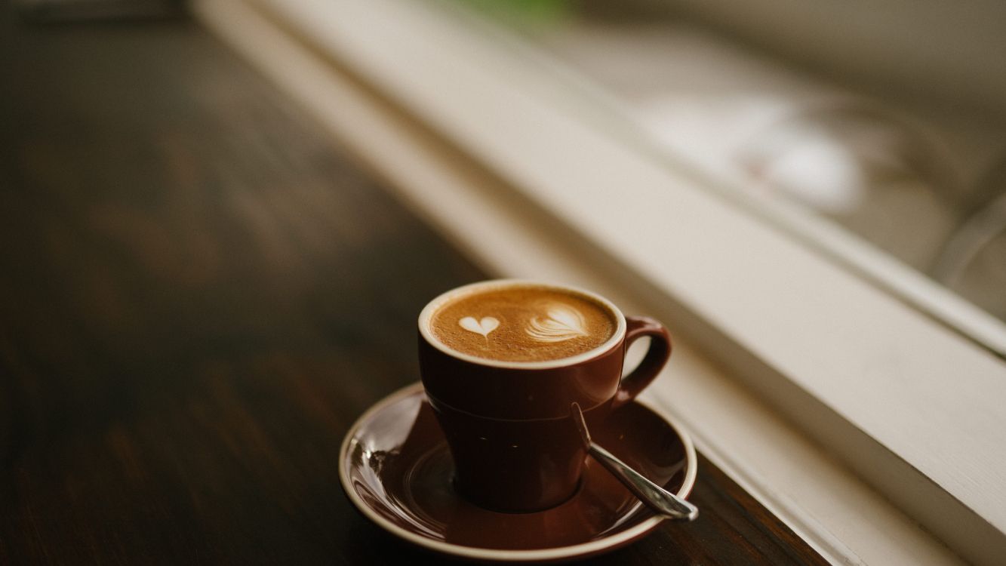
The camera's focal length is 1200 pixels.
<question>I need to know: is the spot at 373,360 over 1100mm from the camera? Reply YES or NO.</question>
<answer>NO</answer>
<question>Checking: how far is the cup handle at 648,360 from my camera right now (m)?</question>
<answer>0.539m</answer>
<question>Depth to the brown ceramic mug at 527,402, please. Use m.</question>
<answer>0.483m</answer>
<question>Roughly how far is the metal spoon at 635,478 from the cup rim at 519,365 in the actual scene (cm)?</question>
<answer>6.8cm</answer>
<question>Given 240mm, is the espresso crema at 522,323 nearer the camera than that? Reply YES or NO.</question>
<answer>NO</answer>
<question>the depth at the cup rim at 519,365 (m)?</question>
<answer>0.479m</answer>
